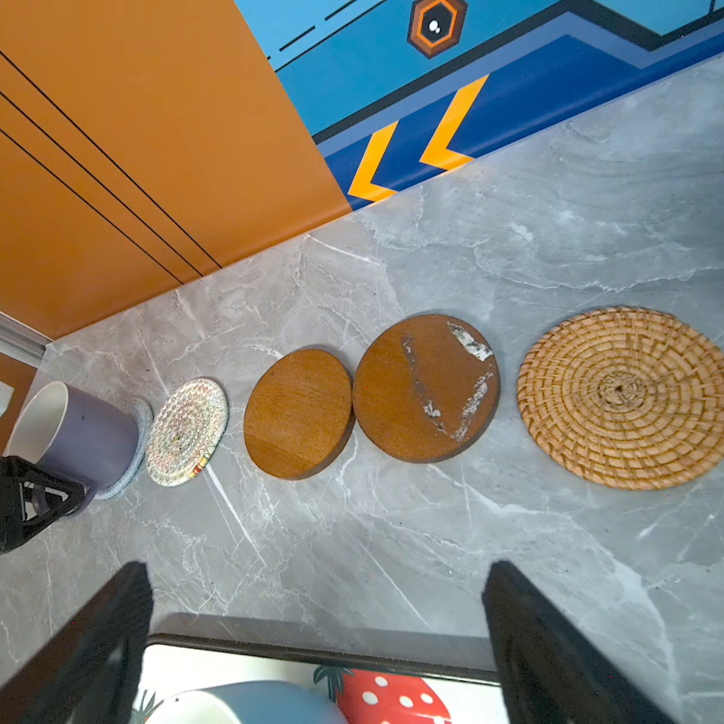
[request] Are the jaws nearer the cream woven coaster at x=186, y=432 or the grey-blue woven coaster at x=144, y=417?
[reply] That would be the cream woven coaster.
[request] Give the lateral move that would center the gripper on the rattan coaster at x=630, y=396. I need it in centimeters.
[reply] It's 18.2 centimetres right.
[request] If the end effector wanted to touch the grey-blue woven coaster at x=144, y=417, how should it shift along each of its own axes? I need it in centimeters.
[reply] You'd move 19.5 centimetres left, 18.0 centimetres down and 31.6 centimetres forward.
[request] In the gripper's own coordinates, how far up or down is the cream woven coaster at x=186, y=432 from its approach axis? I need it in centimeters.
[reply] For the arm to point straight at the cream woven coaster at x=186, y=432, its up/down shift in gripper coordinates is 16.6 centimetres down.
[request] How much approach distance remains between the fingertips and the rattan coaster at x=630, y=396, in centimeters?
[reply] Still 13.7 centimetres.
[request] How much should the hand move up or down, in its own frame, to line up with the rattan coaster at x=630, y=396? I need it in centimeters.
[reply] The TCP, moving up or down in gripper coordinates to center on the rattan coaster at x=630, y=396, needs to go 4.2 centimetres down.
